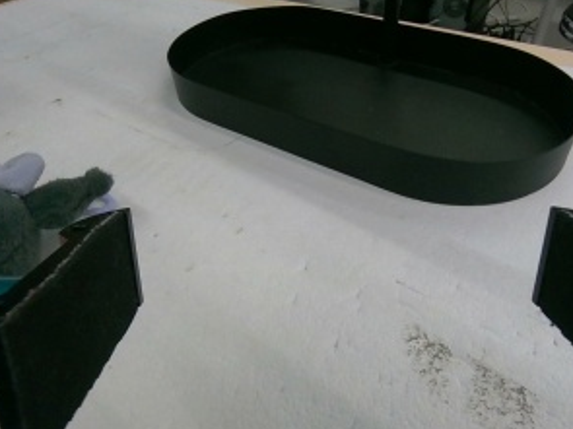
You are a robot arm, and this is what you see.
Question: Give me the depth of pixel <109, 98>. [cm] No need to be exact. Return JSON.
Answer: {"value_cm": 34}

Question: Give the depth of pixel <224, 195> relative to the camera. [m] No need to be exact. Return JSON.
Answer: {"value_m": 0.24}

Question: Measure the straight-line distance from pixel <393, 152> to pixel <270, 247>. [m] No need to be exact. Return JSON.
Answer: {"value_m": 0.08}

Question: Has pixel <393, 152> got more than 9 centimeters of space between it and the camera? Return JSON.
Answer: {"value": true}

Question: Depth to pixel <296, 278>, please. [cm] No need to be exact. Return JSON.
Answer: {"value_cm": 20}

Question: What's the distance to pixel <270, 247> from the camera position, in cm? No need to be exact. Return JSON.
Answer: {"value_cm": 21}

